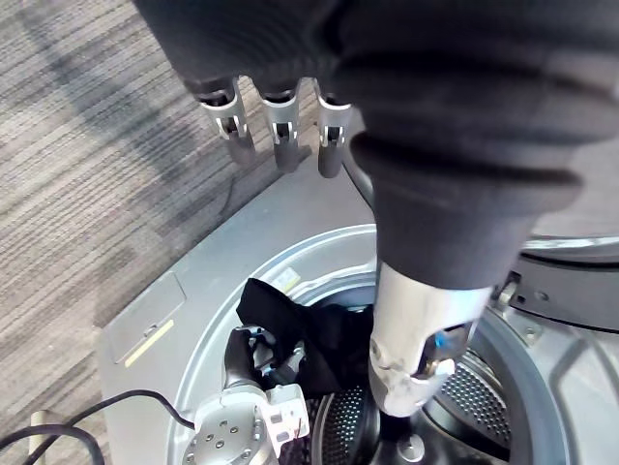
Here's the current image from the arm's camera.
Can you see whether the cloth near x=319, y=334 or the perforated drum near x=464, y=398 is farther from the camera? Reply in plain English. The perforated drum lies farther out.
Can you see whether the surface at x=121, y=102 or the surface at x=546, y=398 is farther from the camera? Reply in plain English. The surface at x=121, y=102 lies farther out.
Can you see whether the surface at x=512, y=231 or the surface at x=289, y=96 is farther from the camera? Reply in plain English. The surface at x=289, y=96 lies farther out.
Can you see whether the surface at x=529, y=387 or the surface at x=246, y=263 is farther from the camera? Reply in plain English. The surface at x=246, y=263 lies farther out.
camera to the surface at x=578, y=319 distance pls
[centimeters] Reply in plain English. That's 23.3 cm.
